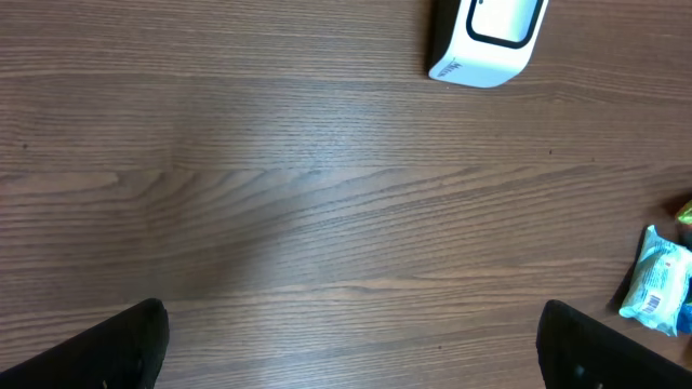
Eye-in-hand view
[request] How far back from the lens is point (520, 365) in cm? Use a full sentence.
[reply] The estimated depth of point (520, 365) from the camera is 43.8 centimetres.
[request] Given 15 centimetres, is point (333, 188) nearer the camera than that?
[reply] No
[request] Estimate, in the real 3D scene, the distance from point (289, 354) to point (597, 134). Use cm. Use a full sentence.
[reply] Taking depth into account, point (289, 354) and point (597, 134) are 45.9 centimetres apart.
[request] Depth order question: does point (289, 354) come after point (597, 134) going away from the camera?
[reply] No
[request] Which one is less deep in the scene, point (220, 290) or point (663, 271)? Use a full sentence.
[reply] Of point (220, 290) and point (663, 271), the one in front from the camera's view is point (220, 290).
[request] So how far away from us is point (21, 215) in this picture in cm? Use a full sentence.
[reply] Point (21, 215) lies at roughly 30.3 centimetres from the camera.
